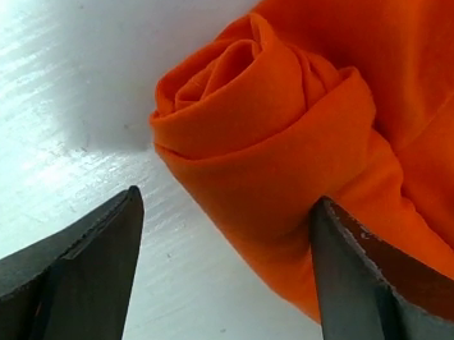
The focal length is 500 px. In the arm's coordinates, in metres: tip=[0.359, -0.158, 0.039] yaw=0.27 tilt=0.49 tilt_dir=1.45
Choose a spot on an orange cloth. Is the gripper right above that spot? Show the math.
Orange cloth: at (446, 77)
Where the gripper would land: (225, 204)
Gap right in the picture ≈ 0.068 m
Gap up in the picture ≈ 0.034 m
Picture right, in the arm's axes = (cos(yaw), sin(yaw)) = (cos(0.27), sin(0.27)) = (0.964, 0.267)
Picture up, in the arm's axes = (-sin(yaw), cos(yaw)) = (-0.267, 0.964)
Move = gap right * picture right + gap up * picture up = 0.068 * (0.964, 0.267) + 0.034 * (-0.267, 0.964) = (0.056, 0.051) m
Goal = tip + move = (0.359, -0.158) + (0.056, 0.051) = (0.415, -0.107) m
Length of the move = sqrt(0.056^2 + 0.051^2) = 0.076 m
Lined up (within 0.02 m)? 0.076 >= 0.02, so no
